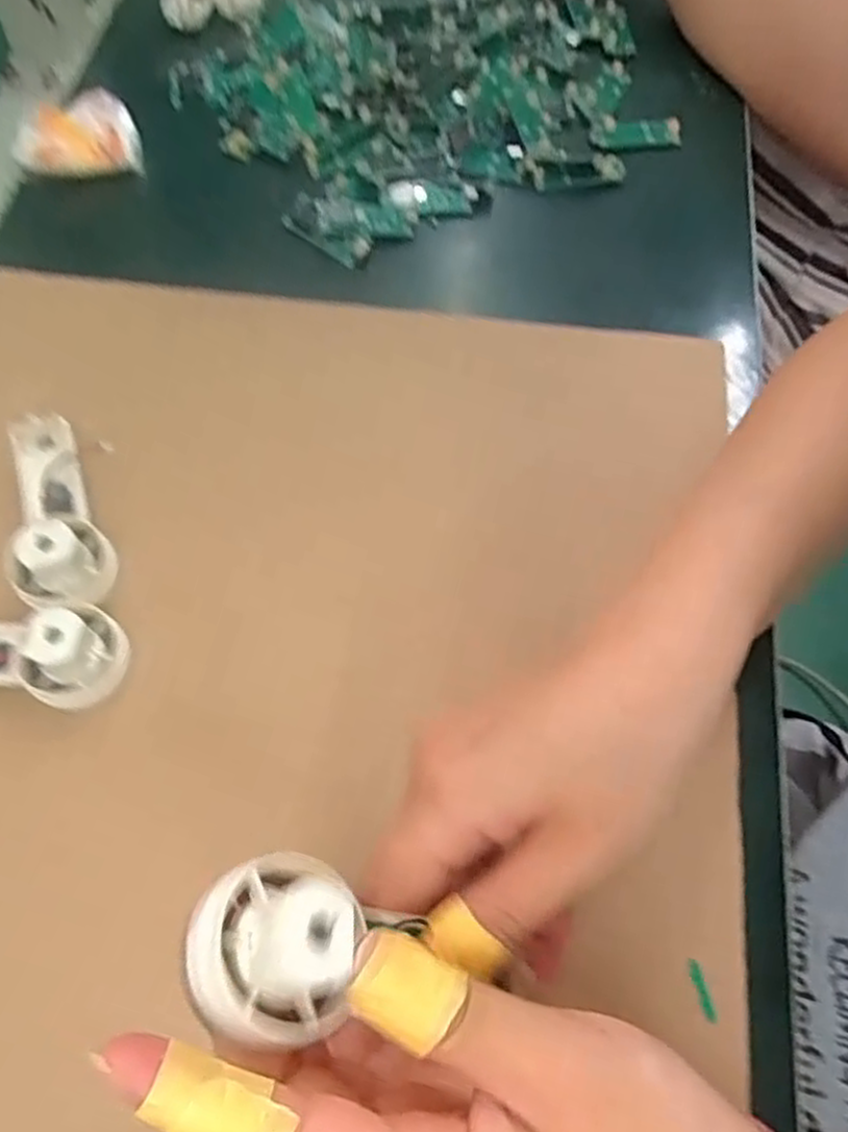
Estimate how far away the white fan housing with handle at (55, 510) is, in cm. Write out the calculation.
Edge pixels: (60, 415), (60, 604)
Actual span ~ 7.8 cm
Apparent span = 604 - 415 = 189 px
Focal length ~ 780 px
Depth = focal length * actual span / apparent span = 780 * 7.8 / 189 = 32.2 cm
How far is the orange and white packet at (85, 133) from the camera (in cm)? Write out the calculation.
Edge pixels: (14, 145), (142, 145)
Actual span ~ 7.1 cm
Apparent span = 142 - 14 = 128 px
Depth = focal length * actual span / apparent span = 780 * 7.1 / 128 = 43.3 cm
